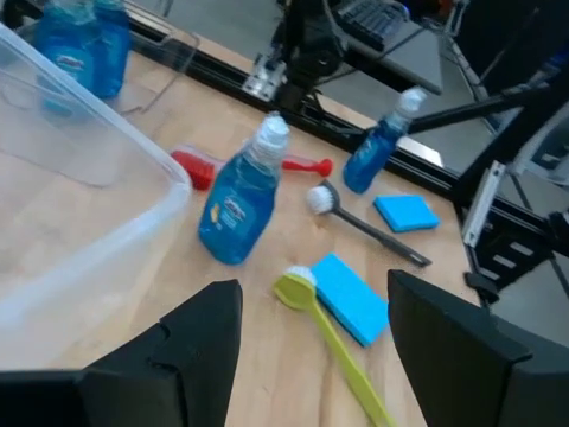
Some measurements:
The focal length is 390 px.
### does pixel x=240, y=88 sit closer to the lens than pixel x=20, y=308 does
1: Yes 2: No
2

### Which sits further from the lens, pixel x=292, y=125 or pixel x=200, y=150?
1: pixel x=200, y=150 2: pixel x=292, y=125
2

### How distant is pixel x=20, y=308 from pixel x=369, y=386?
1: 54.6 centimetres 2: 30.5 centimetres
2

### Give me the depth of pixel x=217, y=140.
1: 56.4 centimetres 2: 25.8 centimetres 3: 38.1 centimetres
1

